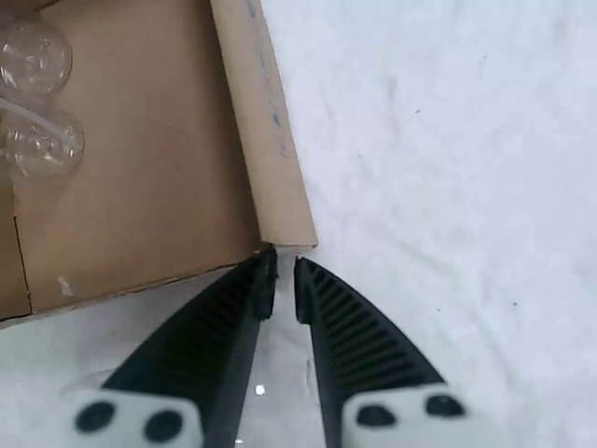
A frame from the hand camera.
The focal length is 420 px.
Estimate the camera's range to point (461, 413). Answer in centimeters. 7.6 cm or so.
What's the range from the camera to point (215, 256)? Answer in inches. The camera is 7.2 in from point (215, 256).
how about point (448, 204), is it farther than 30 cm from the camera no
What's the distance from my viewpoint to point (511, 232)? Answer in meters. The depth is 0.150 m.
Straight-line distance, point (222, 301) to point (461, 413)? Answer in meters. Best guess: 0.064 m.
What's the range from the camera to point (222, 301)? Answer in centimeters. It's about 11.5 cm away.
